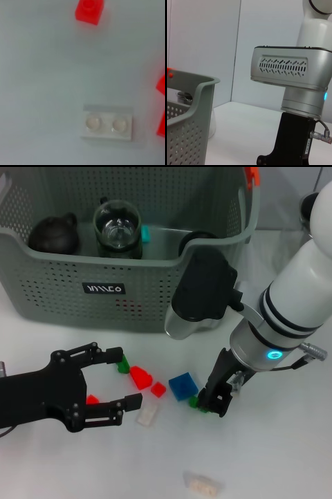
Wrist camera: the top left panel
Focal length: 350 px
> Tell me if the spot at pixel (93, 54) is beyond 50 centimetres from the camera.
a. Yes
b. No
b
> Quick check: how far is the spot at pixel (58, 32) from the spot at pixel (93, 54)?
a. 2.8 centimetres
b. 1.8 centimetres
a
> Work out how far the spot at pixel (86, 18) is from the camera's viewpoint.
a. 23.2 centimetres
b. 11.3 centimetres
a
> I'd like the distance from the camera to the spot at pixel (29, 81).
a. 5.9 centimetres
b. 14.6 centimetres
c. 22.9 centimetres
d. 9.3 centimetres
c
